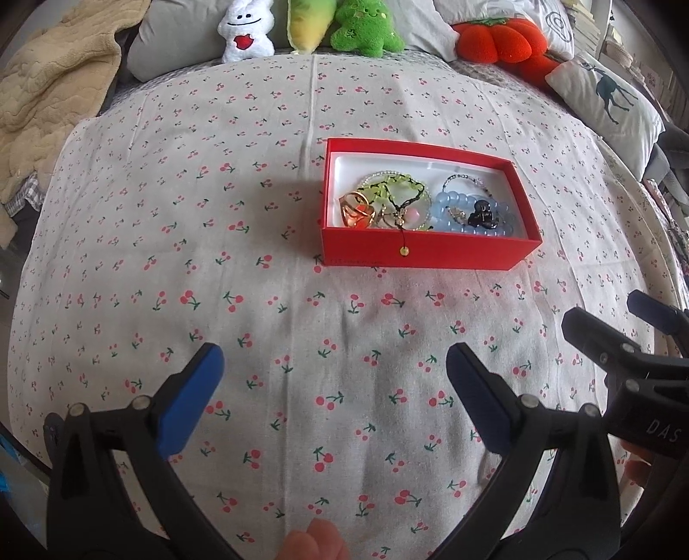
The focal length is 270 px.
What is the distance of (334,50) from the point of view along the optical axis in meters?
0.433

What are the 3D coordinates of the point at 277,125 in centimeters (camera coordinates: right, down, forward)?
(-7.1, -18.6, 29.7)

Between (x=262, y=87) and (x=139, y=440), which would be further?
(x=262, y=87)

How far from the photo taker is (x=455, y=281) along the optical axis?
0.204m

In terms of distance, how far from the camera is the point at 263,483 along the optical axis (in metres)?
0.126

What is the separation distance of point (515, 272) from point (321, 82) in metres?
0.345

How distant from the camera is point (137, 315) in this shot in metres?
0.176

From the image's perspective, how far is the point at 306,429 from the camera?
5.90 inches

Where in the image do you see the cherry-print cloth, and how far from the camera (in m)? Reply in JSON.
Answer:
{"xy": [258, 302], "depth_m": 0.189}

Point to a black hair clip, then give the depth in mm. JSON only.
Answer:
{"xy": [482, 214], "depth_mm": 181}

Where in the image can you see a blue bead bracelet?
(456,207)

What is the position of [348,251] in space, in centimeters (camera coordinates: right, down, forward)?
(1.1, -1.4, 19.2)

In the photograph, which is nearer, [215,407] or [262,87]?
[215,407]

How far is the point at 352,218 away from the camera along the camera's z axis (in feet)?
0.588

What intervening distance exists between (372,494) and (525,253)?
21.8cm

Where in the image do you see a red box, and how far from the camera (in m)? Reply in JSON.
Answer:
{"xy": [424, 252], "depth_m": 0.189}

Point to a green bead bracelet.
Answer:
(398, 183)

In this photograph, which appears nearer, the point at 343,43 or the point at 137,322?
the point at 137,322

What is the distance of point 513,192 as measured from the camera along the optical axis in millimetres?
197

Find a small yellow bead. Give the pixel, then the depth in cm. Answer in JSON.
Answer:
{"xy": [403, 250], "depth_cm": 18.4}

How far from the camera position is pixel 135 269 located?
196 millimetres

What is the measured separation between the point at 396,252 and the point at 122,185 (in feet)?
1.150

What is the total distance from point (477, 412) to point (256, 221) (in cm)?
21.1
